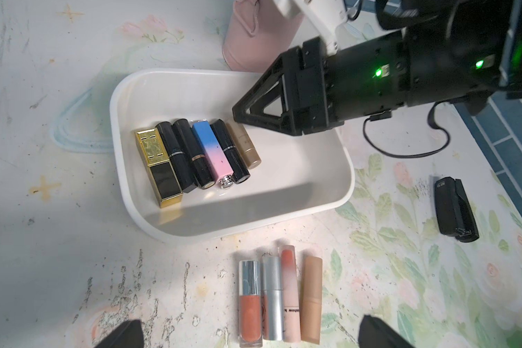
the box at pixel (177, 72) camera range - 0.239 metres.
the beige lipstick at pixel (246, 143) depth value - 0.290 metres.
wrist-cam end effector alignment to the box at pixel (177, 72) - 0.075 metres to the left / 0.081 metres up.
the beige lipstick at pixel (246, 143) alignment move from the gripper axis - 0.005 metres to the left / 0.005 metres up.
